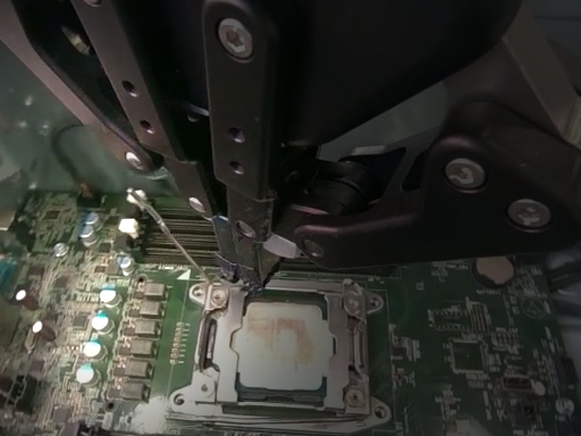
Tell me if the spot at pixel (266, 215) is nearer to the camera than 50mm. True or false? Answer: False
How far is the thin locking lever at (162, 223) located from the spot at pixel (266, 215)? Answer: 156mm
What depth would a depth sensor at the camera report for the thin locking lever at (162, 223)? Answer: 252mm
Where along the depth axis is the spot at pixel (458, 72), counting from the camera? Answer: 63mm
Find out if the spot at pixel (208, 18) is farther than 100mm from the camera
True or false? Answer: False
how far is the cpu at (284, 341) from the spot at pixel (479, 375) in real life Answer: 96mm
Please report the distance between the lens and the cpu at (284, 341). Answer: 215mm
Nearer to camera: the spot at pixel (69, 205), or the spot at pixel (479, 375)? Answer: The spot at pixel (479, 375)
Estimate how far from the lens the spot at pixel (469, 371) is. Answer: 218mm
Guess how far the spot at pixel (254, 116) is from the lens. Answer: 75mm
